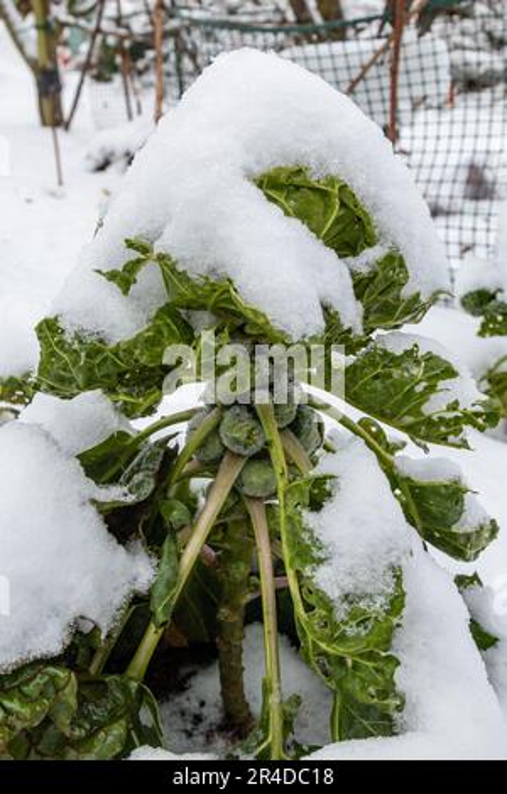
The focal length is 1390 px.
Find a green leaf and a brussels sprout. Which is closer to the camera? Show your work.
Green leaf: pixel (343, 636), depth ≈ 104.8 cm
Brussels sprout: pixel (208, 443), depth ≈ 117.9 cm
Compare the depths: 104.8 < 117.9
Answer: green leaf
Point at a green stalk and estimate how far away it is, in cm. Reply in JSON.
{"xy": [269, 630], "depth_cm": 111.5}
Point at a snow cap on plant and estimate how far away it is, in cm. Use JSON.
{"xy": [266, 212], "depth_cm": 106.1}
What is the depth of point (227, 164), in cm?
106.5
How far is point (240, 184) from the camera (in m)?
1.061
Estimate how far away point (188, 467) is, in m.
1.206
